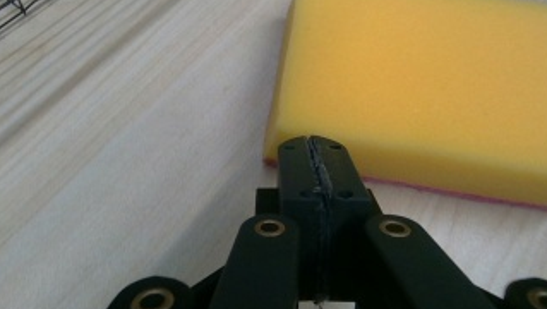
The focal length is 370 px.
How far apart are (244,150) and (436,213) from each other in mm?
72

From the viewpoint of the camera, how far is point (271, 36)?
6.06 inches

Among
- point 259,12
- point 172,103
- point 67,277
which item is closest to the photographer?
point 67,277

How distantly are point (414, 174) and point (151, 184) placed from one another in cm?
8.8

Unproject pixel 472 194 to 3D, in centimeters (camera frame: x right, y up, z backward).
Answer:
(7.1, -1.4, -13.3)

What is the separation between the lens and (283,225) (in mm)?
72

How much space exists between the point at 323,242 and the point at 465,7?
109 millimetres

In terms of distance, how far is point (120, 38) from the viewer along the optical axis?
0.480ft

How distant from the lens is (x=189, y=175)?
12.8 centimetres

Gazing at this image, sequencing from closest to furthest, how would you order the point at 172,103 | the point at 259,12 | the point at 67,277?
1. the point at 67,277
2. the point at 172,103
3. the point at 259,12

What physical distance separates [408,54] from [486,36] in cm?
3.1

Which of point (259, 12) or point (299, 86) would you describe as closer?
point (299, 86)

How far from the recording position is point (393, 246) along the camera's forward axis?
6.6 cm

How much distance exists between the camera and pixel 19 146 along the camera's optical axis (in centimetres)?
12.6

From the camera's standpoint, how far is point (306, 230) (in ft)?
0.255

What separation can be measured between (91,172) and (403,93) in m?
0.106

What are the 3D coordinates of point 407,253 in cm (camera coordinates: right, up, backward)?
(2.3, -1.7, -6.4)

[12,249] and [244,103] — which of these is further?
[244,103]

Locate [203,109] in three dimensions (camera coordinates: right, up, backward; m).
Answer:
(-0.026, 0.017, -0.138)

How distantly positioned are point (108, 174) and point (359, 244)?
3.51 inches

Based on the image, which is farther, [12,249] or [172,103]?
[172,103]

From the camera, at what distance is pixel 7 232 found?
0.116 m

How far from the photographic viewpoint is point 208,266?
4.64 inches
